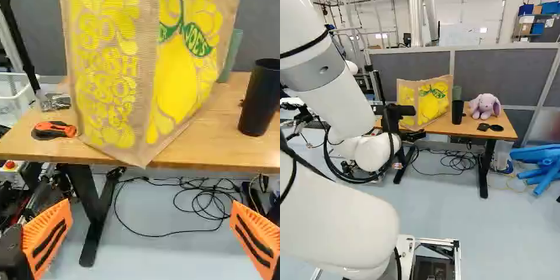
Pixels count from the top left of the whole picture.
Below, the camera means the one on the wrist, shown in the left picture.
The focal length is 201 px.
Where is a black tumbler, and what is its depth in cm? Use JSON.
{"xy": [266, 97], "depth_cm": 44.6}
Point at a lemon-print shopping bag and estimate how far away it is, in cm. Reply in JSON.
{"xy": [109, 65], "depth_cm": 33.3}
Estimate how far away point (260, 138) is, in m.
0.513
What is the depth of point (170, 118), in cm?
48.1
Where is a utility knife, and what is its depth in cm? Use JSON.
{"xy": [54, 130], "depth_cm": 47.1}
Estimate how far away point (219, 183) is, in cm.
127.0
